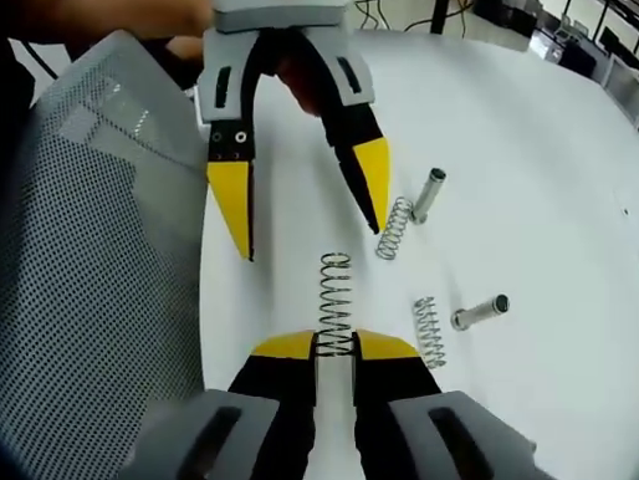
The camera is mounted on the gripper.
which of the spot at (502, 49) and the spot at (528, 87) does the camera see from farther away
The spot at (502, 49).
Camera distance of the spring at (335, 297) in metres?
About 0.184 m.
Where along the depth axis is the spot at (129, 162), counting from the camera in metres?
About 0.173 m.
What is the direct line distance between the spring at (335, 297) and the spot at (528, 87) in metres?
About 0.524 m.
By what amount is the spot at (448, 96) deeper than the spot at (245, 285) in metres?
About 0.097 m.
